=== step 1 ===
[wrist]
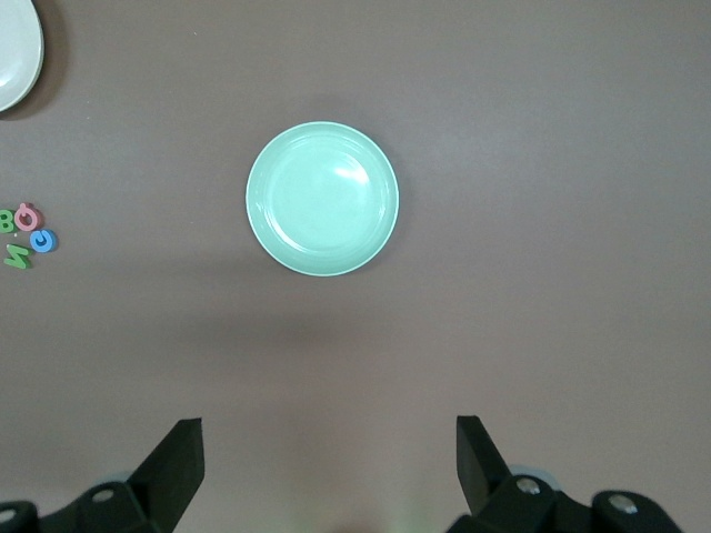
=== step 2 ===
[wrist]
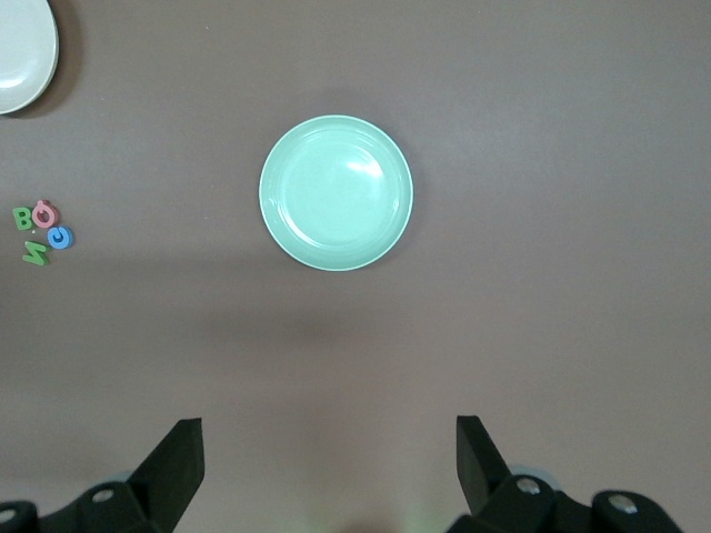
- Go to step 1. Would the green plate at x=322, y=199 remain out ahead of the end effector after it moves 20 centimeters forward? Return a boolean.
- True
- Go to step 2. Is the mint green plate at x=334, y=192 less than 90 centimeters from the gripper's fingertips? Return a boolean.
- True
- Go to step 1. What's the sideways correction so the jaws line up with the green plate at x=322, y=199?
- The horizontal offset in the image from the tool tip to the green plate at x=322, y=199 is 3.2 centimeters to the left.
